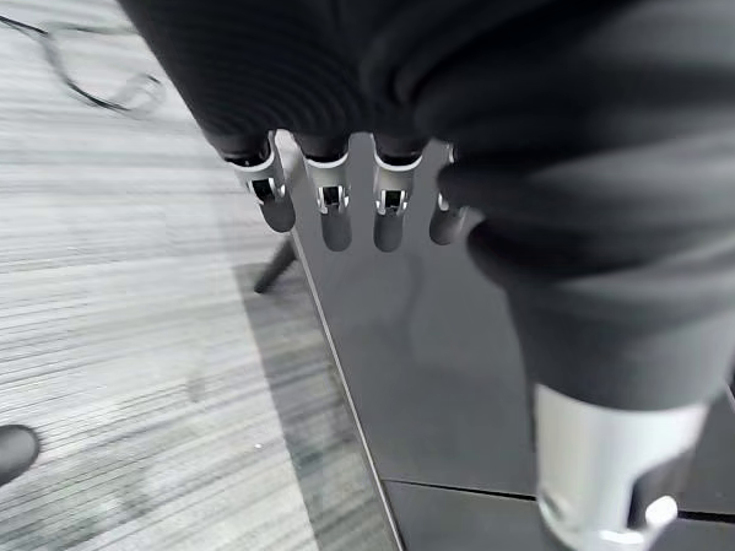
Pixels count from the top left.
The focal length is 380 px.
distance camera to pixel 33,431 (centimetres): 43.5
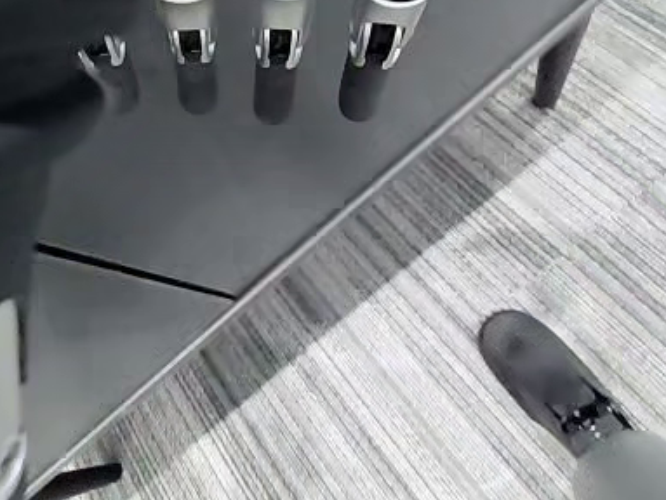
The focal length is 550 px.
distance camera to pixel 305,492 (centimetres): 55.5
